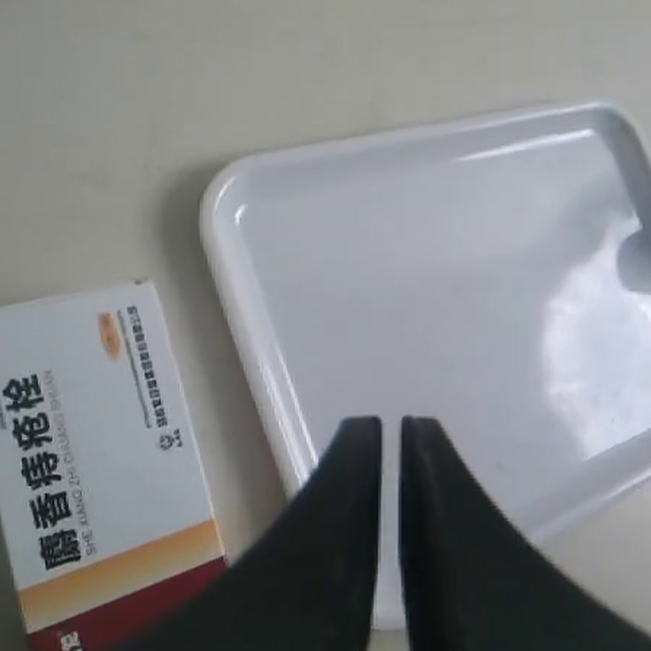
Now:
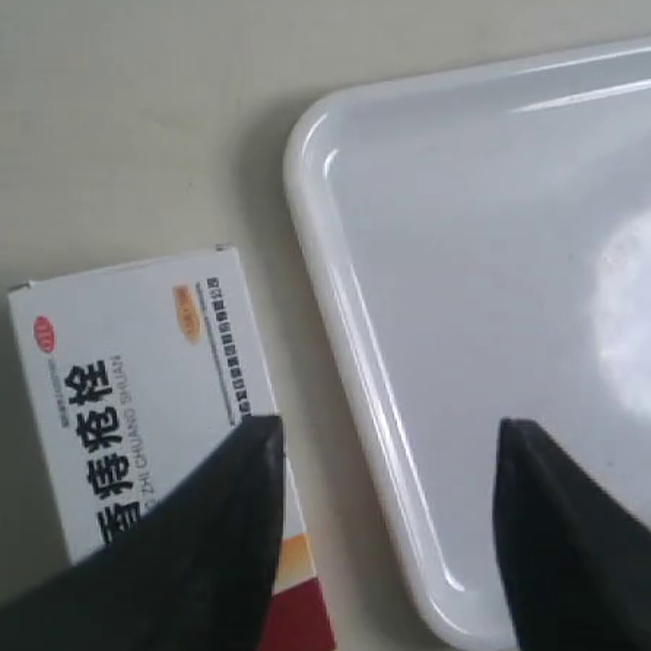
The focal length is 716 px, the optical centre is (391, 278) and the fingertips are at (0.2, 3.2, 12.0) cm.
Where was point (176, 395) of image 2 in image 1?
[99, 403]
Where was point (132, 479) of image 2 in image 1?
[60, 472]
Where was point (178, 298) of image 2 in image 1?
[102, 323]
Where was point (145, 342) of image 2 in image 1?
[72, 359]
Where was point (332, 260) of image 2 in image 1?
[243, 297]
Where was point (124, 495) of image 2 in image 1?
[53, 486]
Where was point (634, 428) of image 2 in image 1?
[520, 433]
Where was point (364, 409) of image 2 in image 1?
[272, 419]
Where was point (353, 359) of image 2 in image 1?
[263, 378]
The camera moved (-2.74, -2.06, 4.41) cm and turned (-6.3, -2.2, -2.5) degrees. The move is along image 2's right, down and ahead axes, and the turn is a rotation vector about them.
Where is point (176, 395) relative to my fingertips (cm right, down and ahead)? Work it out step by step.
Match in image 1: (99, 403)
Lens distortion: small
With the camera's turn undone = (99, 403) rotated by (6.3, 2.2, 2.5) degrees = (131, 310)
Parallax in y = 310 - 395 = -85 px
Pixels from centre = 310 - 278 = 32 px
Depth = (focal length × move down - pixels from centre × move ahead) / parallax = (716 × (-2.06) - 32 × 4.41) / (-85) = (-1474.96 - 141.12) / (-85) = -1616.08 / (-85) = 19.0 cm
Right of the camera = (x - centre x) × depth / focal length = (176 - 391) × 19.0 / 716 = -5.7 cm
Down from the camera = (y - centre y) × depth / focal length = (395 - 278) × 19.0 / 716 = 3.1 cm
From the fingertips = (right, down, depth) - fingertips = (-5.7, 3.1, 19.0) - (0.2, 3.2, 12.0) = (-5.9, -0.1, 7.0) cm
Between the fingers? no
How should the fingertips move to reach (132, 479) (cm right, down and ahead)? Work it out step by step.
Match in image 1: (60, 472)
Lens distortion: small
With the camera's turn undone = (60, 472) rotated by (6.3, 2.2, 2.5) degrees = (93, 374)
Parallax in y = 374 - 479 = -105 px
Pixels from centre = 374 - 278 = 96 px
Depth = (focal length × move down - pixels from centre × move ahead) / parallax = (716 × (-2.06) - 96 × 4.41) / (-105) = (-1474.96 - 423.36) / (-105) = -1898.32 / (-105) = 18.1 cm
Right of the camera = (x - centre x) × depth / focal length = (132 - 391) × 18.1 / 716 = -6.5 cm
Down from the camera = (y - centre y) × depth / focal length = (479 - 278) × 18.1 / 716 = 5.1 cm
From the fingertips = (right, down, depth) - fingertips = (-6.5, 5.1, 18.1) - (0.2, 3.2, 12.0) = (-6.7, 1.9, 6.1) cm
Between the fingers? no
